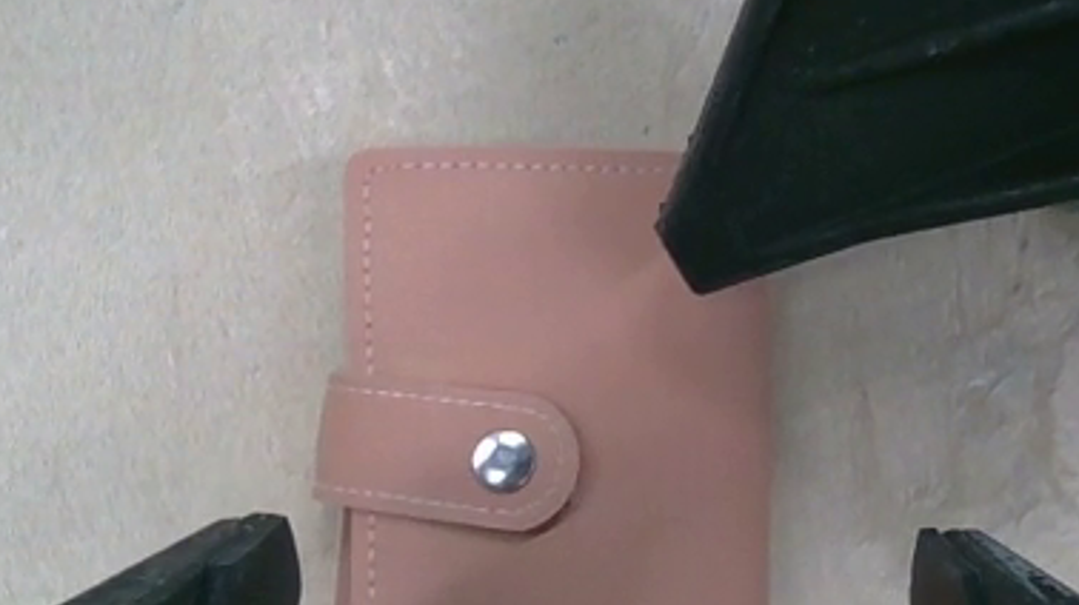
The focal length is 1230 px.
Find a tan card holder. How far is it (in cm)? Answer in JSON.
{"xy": [549, 400], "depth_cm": 19.9}
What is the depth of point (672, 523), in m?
0.202
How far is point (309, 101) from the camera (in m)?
0.229
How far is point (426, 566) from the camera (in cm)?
19.4
